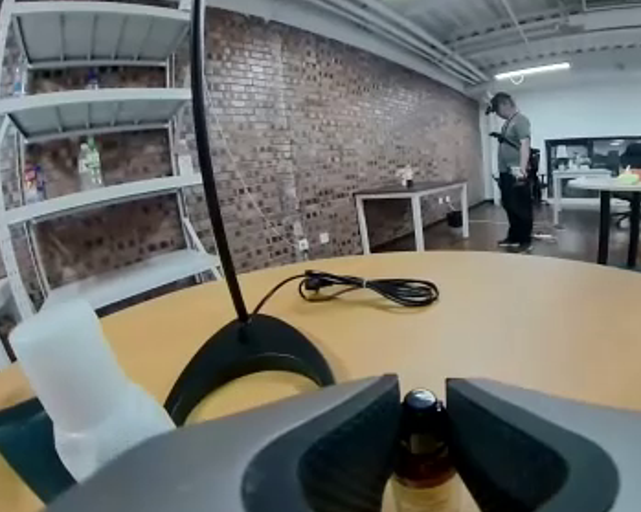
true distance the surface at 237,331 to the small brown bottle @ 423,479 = 10in
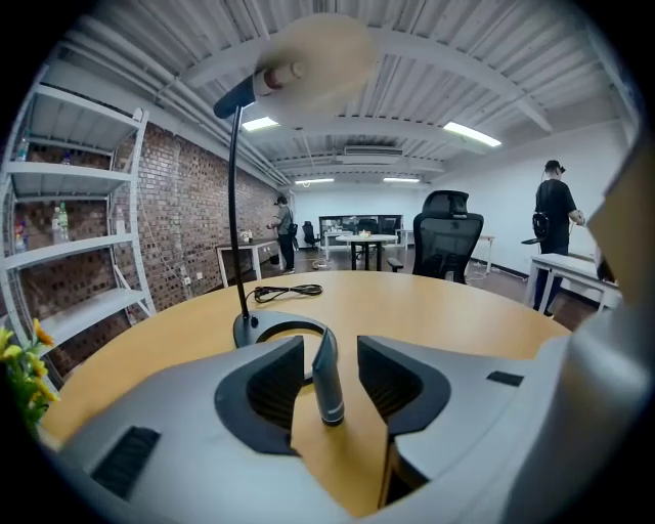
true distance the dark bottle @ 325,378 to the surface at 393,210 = 224in
